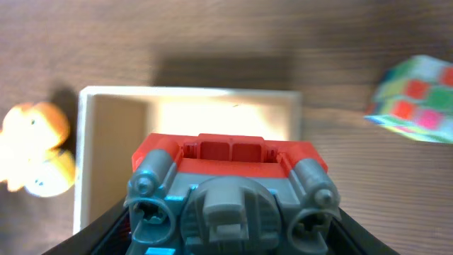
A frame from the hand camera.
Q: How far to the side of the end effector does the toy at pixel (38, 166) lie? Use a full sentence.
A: Seen from the wrist camera, the toy at pixel (38, 166) is offset from the fingertips by 23.5 cm to the left.
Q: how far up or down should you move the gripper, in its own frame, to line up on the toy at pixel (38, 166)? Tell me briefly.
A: The gripper should go 9.3 cm down.
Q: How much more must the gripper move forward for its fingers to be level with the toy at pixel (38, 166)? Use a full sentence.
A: Depth-wise, along the approach, the toy at pixel (38, 166) lies in front of the fingers by 16.6 cm.
